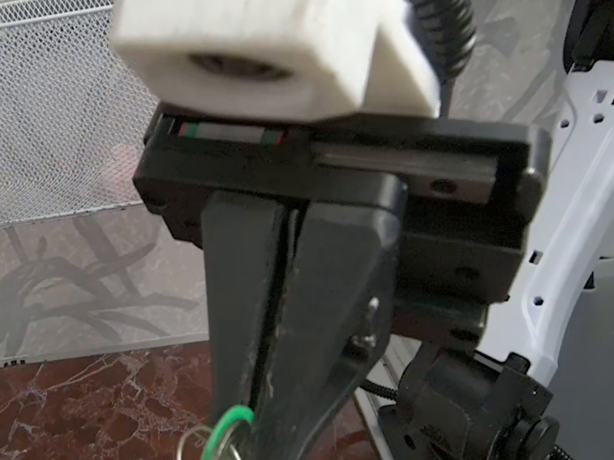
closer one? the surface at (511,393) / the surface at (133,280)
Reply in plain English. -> Between the surface at (511,393) and the surface at (133,280), the one that comes first in depth is the surface at (511,393).
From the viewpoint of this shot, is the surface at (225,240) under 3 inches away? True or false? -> false
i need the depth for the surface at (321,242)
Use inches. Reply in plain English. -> The surface at (321,242) lies at roughly 5.2 inches from the camera.
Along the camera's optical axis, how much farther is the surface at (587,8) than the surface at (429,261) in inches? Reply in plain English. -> Depth-wise, the surface at (587,8) exceeds the surface at (429,261) by 10.4 inches.
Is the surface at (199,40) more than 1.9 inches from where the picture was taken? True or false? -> true
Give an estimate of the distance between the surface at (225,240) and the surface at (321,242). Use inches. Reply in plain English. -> The surface at (225,240) and the surface at (321,242) sit about 0.9 inches from each other.
